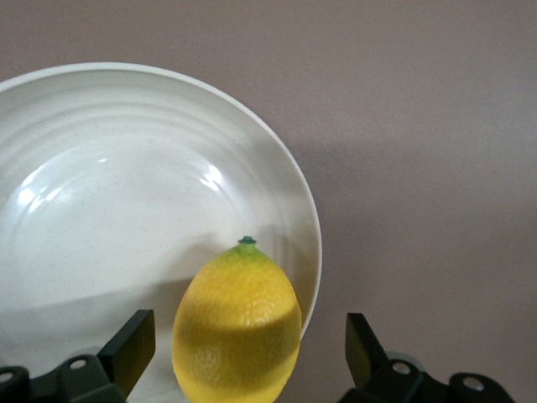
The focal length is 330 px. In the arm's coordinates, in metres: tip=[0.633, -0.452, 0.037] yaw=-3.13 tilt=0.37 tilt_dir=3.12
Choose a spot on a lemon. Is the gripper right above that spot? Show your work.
Lemon: at (237, 326)
Where the gripper would land: (250, 328)
Error right in the image: about -0.013 m
Error up in the image: about 0.014 m
Image right, in the arm's axes = (cos(yaw), sin(yaw)) = (cos(-3.13), sin(-3.13)) = (-1.000, -0.012)
Image up, in the arm's axes = (-sin(yaw), cos(yaw)) = (0.012, -1.000)
Move = error right * image right + error up * image up = -0.013 * (-1.000, -0.012) + 0.014 * (0.012, -1.000) = (0.013, -0.014) m
Target = tip + move = (0.633, -0.452) + (0.013, -0.014) = (0.646, -0.466) m
Distance to move = sqrt(0.013^2 + (-0.014)^2) = 0.019 m
Lined up (within 0.02 m)? 0.019 < 0.02, so yes
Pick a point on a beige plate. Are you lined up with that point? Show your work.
Beige plate: at (126, 193)
Where the gripper would land: (250, 328)
Error right in the image: about -0.056 m
Error up in the image: about 0.069 m
Image right, in the arm's axes = (cos(yaw), sin(yaw)) = (cos(-3.13), sin(-3.13)) = (-1.000, -0.012)
Image up, in the arm's axes = (-sin(yaw), cos(yaw)) = (0.012, -1.000)
Move = error right * image right + error up * image up = -0.056 * (-1.000, -0.012) + 0.069 * (0.012, -1.000) = (0.057, -0.068) m
Target = tip + move = (0.633, -0.452) + (0.057, -0.068) = (0.690, -0.520) m
Distance to move = sqrt(0.057^2 + (-0.068)^2) = 0.089 m
Lined up (within 0.02 m)? 0.089 >= 0.02, so no
